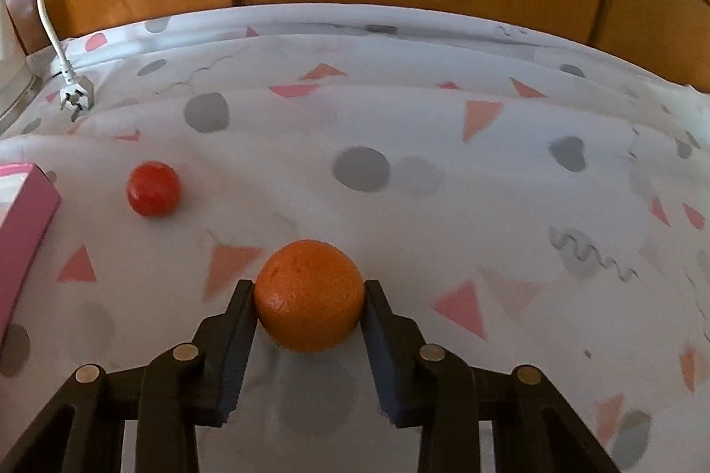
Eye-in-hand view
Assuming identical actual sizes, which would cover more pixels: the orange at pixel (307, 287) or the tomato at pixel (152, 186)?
the orange
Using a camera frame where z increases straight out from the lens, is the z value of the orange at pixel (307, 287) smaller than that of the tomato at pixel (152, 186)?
yes
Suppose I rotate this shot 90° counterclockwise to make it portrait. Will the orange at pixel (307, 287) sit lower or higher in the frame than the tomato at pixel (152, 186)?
higher
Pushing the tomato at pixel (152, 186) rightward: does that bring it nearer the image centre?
yes
